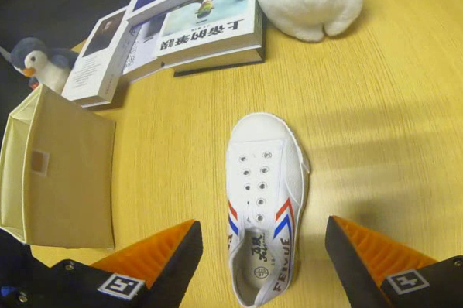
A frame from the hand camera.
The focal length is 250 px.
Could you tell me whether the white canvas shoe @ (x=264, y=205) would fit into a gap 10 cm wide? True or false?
true
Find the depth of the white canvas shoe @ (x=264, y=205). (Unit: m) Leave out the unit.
0.24
